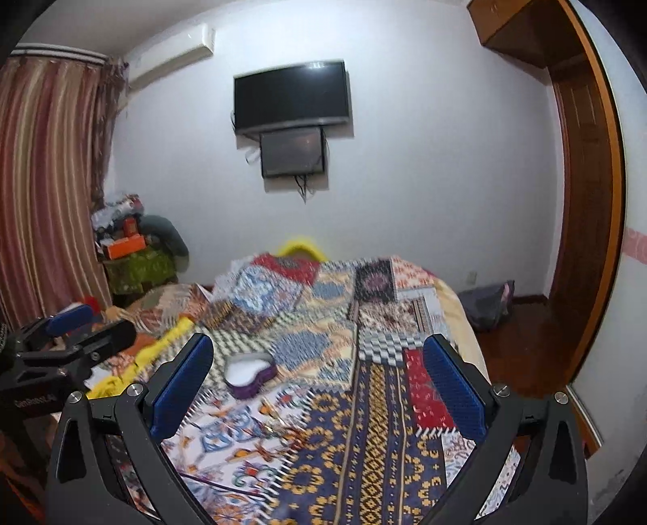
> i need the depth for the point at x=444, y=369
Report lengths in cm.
I'd estimate 9.2 cm.
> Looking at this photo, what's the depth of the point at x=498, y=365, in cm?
Around 107.4 cm.
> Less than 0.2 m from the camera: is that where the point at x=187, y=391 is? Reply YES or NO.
YES
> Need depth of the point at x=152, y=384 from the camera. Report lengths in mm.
Approximately 68 mm.
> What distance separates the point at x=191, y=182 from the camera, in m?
Its depth is about 1.568 m.
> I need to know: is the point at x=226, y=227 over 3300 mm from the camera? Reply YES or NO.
NO
